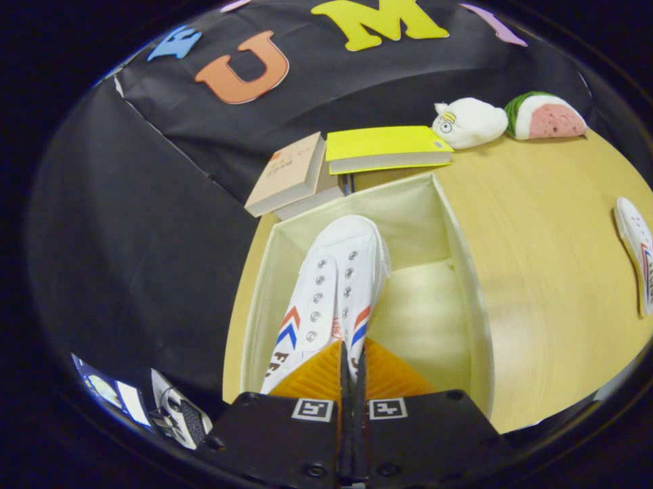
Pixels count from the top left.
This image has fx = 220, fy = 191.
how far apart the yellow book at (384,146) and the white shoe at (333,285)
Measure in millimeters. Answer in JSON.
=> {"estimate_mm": 387}
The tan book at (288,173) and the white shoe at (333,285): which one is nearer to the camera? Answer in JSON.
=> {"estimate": "white shoe"}
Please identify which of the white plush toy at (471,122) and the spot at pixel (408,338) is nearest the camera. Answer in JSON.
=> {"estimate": "spot at pixel (408,338)"}
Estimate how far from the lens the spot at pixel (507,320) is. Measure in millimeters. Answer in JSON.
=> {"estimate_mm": 190}
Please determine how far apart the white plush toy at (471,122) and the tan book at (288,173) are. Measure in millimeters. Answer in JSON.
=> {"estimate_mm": 423}
